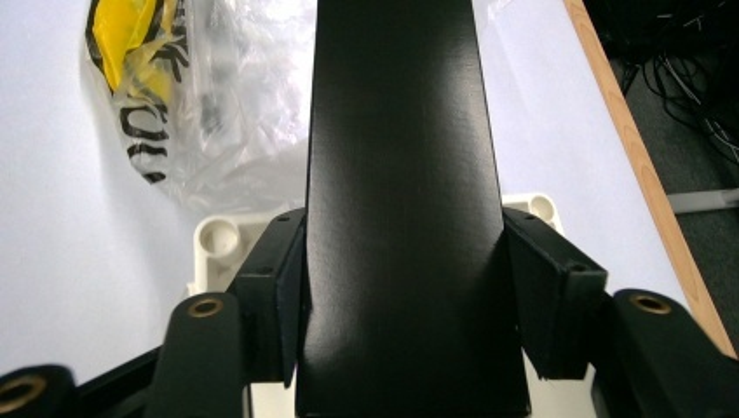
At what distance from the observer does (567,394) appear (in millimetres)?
214

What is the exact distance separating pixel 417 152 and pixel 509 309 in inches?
1.69

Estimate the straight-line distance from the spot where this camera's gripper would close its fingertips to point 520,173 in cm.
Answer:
24.7

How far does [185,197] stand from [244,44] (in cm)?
12.2

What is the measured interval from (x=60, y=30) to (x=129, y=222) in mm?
145

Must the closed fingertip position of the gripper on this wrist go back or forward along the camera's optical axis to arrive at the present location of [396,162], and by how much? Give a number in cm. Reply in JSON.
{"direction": "back", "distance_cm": 1.8}

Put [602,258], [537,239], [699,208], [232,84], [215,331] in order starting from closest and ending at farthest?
1. [215,331]
2. [537,239]
3. [232,84]
4. [602,258]
5. [699,208]

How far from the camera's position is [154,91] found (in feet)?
0.764

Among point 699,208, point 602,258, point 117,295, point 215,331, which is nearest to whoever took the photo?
point 215,331

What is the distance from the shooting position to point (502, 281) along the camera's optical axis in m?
0.086

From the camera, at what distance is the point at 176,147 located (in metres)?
0.216

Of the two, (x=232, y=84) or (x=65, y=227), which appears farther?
(x=232, y=84)

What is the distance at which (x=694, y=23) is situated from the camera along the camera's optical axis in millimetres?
1457

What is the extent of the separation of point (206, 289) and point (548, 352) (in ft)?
0.440

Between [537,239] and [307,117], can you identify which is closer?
[537,239]

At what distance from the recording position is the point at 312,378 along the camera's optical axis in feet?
0.258

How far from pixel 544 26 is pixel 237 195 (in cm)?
35.7

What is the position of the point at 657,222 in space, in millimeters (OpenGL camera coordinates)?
(280, -13, -364)

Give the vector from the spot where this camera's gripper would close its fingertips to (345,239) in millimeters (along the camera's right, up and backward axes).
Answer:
(-14, -1, 24)

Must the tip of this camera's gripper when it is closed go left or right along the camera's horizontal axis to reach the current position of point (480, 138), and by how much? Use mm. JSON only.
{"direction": "right", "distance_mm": 20}

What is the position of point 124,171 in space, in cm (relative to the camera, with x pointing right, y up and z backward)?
(-15.5, 2.4, -23.8)

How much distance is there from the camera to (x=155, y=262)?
0.228 m

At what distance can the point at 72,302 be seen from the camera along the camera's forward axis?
0.210 meters

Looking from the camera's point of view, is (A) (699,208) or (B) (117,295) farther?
(A) (699,208)

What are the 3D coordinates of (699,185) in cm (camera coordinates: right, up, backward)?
(124.3, 8.7, -141.3)

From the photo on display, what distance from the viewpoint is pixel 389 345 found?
8.1cm

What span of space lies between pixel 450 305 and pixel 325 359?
2.9 cm
